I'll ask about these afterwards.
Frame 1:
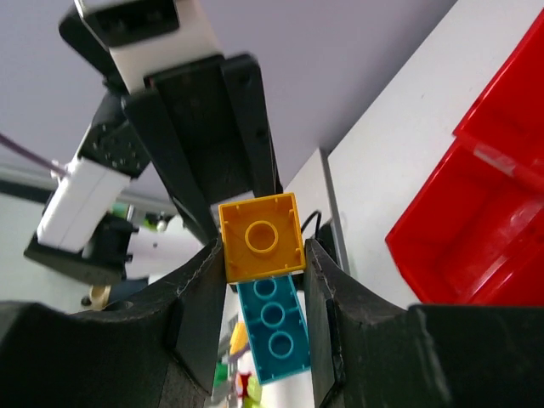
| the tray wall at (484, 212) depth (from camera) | 36.3 cm |
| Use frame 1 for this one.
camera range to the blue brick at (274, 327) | 17.2 cm |
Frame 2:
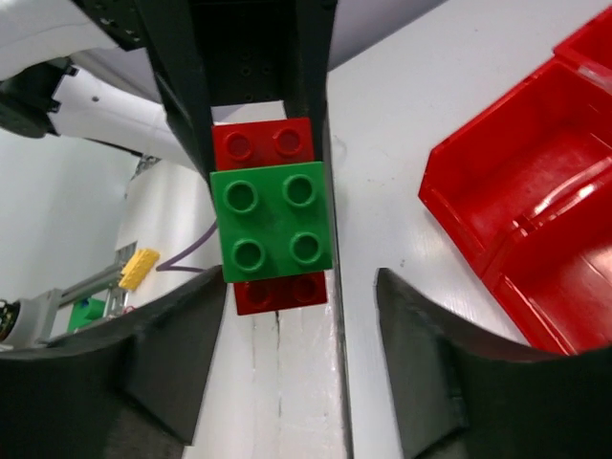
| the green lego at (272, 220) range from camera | 10.8 cm |
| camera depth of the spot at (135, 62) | 64.1 cm |
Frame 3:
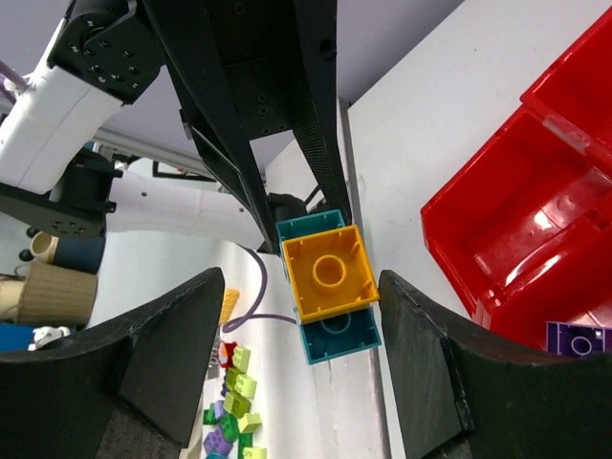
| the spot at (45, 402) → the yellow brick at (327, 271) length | 10.7 cm |
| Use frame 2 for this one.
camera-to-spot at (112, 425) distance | 6.9 cm |
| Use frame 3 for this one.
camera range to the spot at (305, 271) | 14.9 cm |
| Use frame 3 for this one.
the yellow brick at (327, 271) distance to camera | 15.1 cm |
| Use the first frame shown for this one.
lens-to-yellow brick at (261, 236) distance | 13.8 cm |
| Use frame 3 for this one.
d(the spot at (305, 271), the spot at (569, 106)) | 31.1 cm |
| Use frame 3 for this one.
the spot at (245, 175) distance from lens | 16.2 cm |
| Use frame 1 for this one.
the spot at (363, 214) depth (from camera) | 56.0 cm |
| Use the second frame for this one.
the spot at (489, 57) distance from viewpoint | 47.2 cm |
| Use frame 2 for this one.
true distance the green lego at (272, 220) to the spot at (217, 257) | 56.5 cm |
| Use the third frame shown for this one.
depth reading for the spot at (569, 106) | 32.4 cm |
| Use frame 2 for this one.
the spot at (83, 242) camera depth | 213.7 cm |
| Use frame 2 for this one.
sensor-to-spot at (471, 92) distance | 47.0 cm |
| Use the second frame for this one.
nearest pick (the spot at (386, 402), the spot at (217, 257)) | The spot at (386, 402) |
